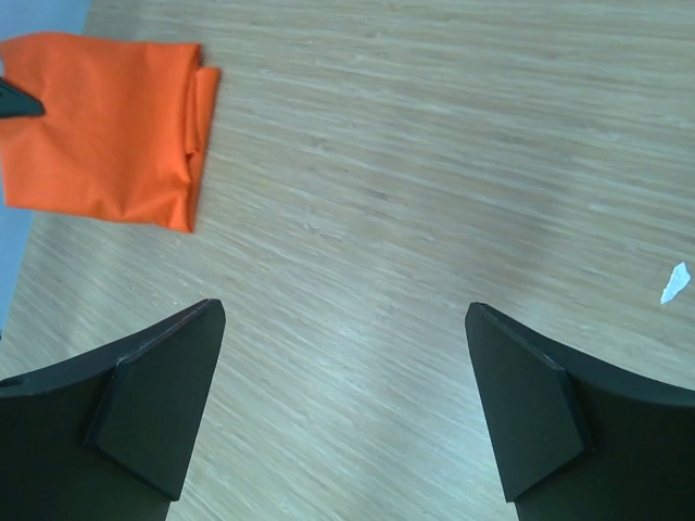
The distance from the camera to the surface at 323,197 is 41 cm.
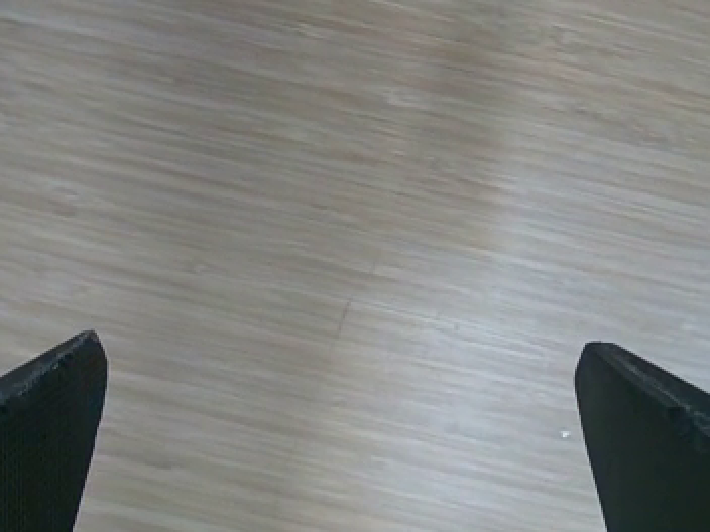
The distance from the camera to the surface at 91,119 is 32 cm.
